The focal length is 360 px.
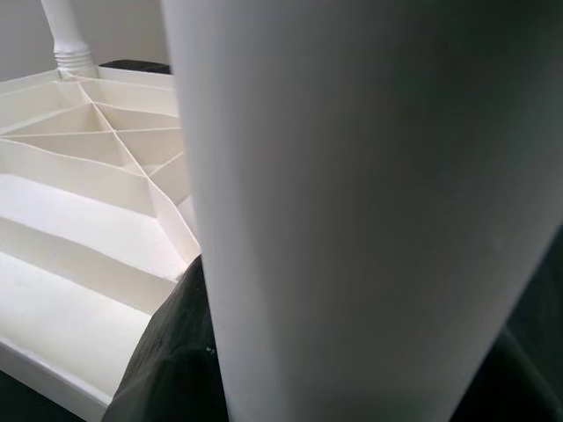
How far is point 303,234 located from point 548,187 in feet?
0.12

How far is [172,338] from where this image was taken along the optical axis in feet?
0.20

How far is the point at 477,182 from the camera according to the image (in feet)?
0.16

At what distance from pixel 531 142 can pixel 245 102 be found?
0.126ft

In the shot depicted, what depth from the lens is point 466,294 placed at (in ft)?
0.18

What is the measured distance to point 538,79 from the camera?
0.140 feet

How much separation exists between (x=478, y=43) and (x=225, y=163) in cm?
3.7

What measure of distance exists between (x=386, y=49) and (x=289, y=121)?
0.01 m

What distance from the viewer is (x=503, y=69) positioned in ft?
0.14

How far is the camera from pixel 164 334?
0.202ft

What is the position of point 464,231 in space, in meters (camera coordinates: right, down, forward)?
(0.026, 0.004, 0.050)

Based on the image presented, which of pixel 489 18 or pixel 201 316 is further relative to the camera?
pixel 201 316

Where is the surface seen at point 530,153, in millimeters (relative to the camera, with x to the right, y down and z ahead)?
(33, -7, 47)

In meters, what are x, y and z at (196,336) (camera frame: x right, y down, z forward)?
(-0.015, 0.023, 0.062)

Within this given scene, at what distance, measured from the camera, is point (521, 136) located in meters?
0.05

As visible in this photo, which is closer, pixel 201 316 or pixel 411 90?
pixel 411 90

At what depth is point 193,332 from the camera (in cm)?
6.2

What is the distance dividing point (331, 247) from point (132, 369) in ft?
0.14

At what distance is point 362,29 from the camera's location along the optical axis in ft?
0.13
